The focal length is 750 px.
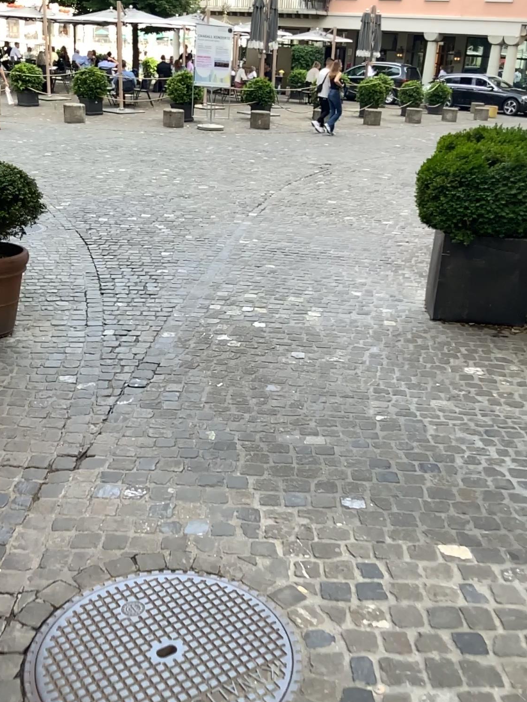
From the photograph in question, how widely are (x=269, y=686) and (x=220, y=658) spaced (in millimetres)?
162

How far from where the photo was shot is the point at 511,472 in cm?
306

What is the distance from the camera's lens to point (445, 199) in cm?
480

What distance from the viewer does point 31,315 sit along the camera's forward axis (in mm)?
4611

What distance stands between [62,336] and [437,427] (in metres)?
2.21

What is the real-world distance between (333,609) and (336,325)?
2749mm

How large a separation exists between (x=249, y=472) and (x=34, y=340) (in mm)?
1863

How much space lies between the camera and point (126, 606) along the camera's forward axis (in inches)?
85.8

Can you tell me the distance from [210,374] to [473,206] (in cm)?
206

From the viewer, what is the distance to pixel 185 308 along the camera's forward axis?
4.98 metres

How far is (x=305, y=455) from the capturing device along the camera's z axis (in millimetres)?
3140

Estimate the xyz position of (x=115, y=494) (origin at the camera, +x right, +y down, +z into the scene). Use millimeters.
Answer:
(-553, 534, 2776)

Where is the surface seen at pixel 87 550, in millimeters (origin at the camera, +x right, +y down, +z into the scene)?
(-577, 653, 2436)

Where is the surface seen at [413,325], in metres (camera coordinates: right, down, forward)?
(0.98, -0.16, 4.86)

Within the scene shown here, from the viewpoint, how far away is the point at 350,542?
100 inches

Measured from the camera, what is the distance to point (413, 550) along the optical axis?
2.51 metres

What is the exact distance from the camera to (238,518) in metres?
2.67

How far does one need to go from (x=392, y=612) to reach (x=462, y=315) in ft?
9.91

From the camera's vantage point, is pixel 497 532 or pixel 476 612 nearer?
pixel 476 612
